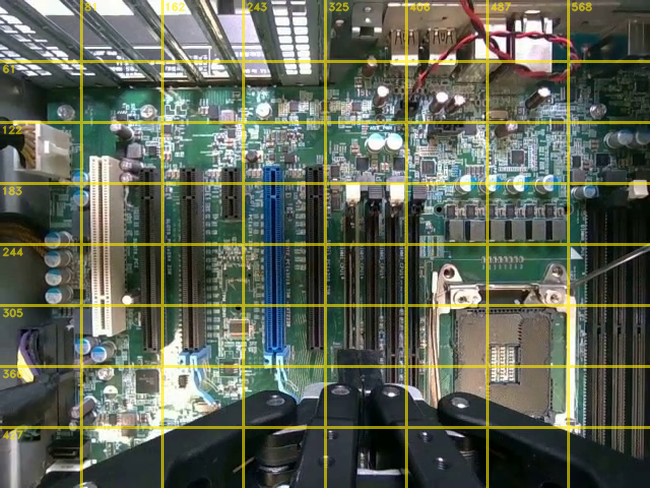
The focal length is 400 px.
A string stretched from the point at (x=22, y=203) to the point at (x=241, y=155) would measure 10.6 cm.
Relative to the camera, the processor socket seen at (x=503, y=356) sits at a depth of 20.1 cm.
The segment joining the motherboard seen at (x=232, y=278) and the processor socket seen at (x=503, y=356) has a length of 14.2 cm.
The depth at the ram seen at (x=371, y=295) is 19.9 cm.
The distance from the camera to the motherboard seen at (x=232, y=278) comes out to 20.0 cm.
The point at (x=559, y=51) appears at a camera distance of 19.5 cm.
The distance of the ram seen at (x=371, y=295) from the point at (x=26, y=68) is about 18.9 cm.
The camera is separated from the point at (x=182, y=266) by 19.5 cm.
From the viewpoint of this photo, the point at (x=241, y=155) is 20.0 cm away.
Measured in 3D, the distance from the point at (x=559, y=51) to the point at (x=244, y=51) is 15.6 cm.
